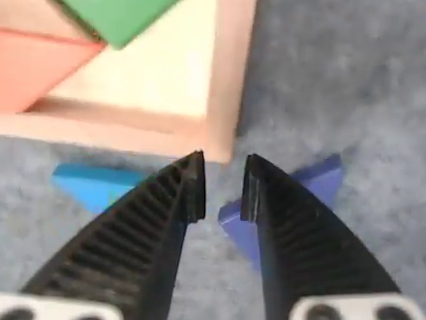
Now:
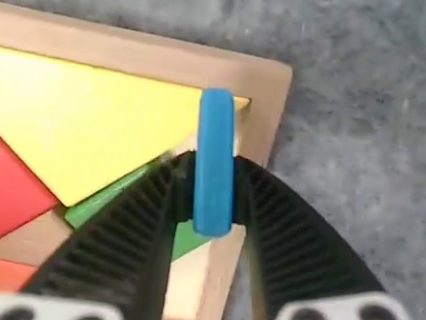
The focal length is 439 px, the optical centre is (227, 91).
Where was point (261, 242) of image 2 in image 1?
on the gripper
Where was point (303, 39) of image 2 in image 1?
out of view
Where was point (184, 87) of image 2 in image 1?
out of view
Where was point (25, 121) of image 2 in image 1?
out of view
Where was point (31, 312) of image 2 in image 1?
on the gripper
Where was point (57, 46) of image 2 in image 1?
out of view
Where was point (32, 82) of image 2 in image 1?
out of view
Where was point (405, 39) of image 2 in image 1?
out of view
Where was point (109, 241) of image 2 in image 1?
on the gripper
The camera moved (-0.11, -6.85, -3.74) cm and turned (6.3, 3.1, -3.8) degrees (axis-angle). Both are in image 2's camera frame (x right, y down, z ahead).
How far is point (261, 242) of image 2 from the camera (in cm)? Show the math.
In image 1: it moves with the camera, so can't triangulate
Depth ≈ 9.4 cm
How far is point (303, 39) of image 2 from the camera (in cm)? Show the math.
In image 1: out of view, so can't triangulate
Depth ≈ 13.6 cm
